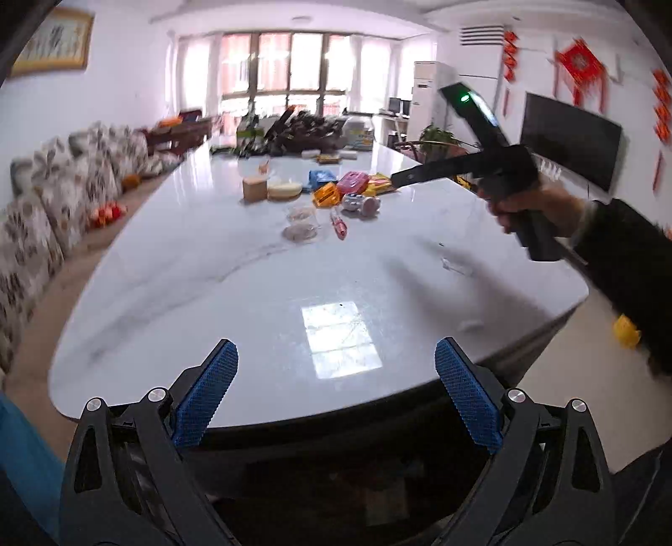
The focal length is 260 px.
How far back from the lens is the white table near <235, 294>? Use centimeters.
About 23.5 cm.
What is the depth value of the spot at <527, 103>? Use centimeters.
About 166.3 cm.
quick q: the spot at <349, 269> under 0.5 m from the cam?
Yes.
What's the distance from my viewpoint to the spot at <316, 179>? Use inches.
About 17.7 in.
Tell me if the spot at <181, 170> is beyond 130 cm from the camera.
No.
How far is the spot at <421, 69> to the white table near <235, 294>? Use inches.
About 150.7 in.
